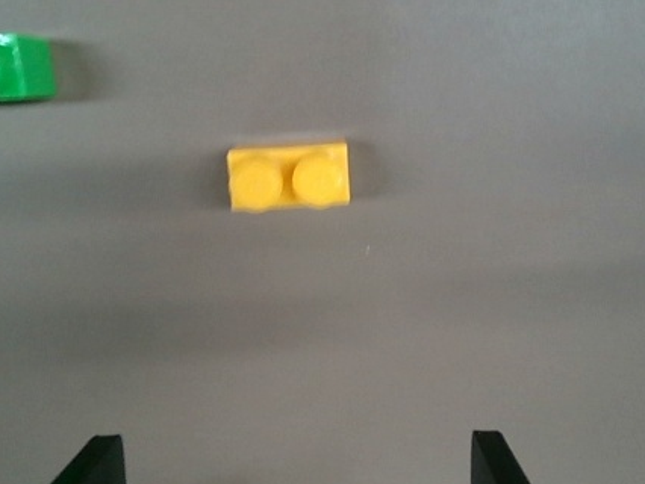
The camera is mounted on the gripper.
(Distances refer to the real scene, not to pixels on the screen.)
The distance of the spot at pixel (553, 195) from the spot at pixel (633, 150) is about 54 millimeters.
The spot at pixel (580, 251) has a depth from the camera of 358 millimeters.
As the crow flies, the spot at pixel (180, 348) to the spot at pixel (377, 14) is 232 millimeters.
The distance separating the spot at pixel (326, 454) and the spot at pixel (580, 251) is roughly 210 millimeters.
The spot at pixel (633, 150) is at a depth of 342 millimeters.
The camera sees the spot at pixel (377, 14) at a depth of 320 millimeters.
